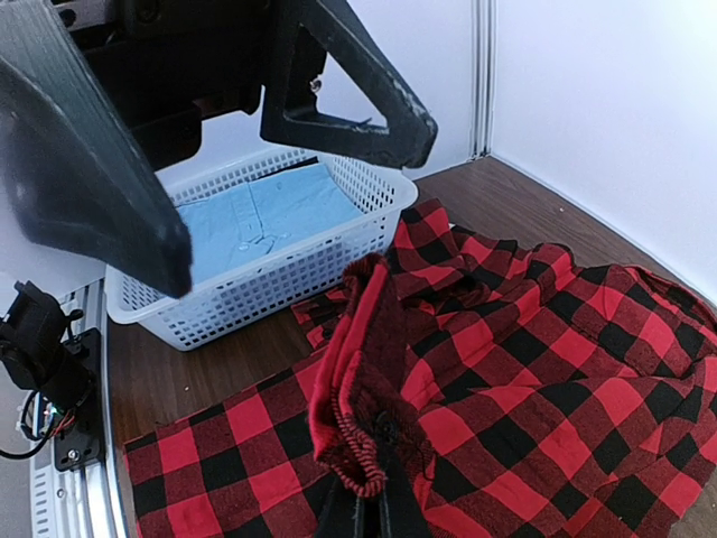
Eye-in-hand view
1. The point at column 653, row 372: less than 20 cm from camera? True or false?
false
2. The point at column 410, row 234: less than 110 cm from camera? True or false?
true
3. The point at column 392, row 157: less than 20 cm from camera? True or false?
true
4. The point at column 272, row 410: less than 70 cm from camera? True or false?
true
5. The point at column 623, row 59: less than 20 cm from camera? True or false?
false
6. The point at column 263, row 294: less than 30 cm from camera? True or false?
false
